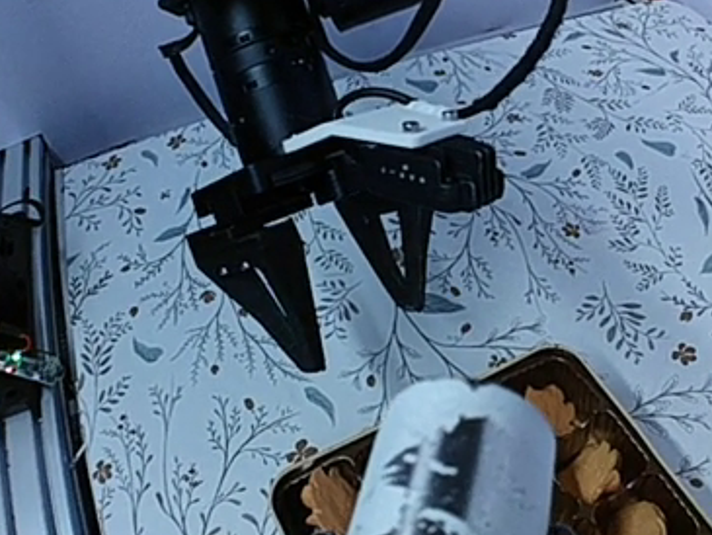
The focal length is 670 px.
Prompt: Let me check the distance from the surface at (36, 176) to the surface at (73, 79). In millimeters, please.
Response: 104

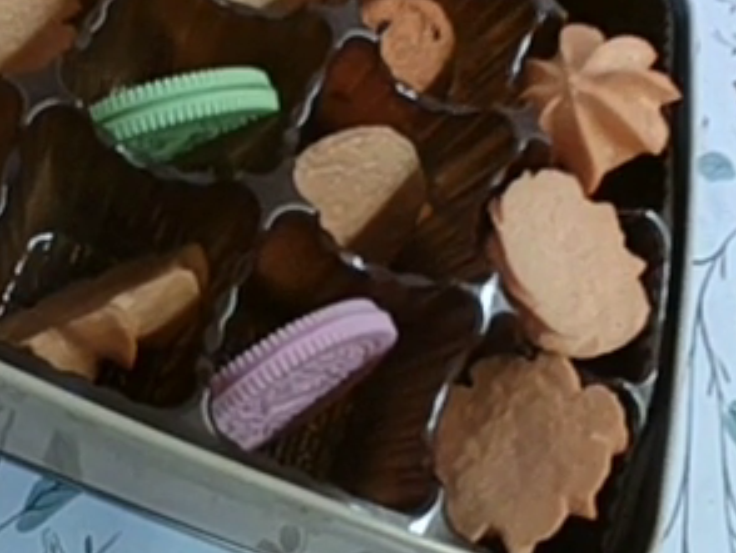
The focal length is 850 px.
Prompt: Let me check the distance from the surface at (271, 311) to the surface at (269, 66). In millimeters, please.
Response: 51

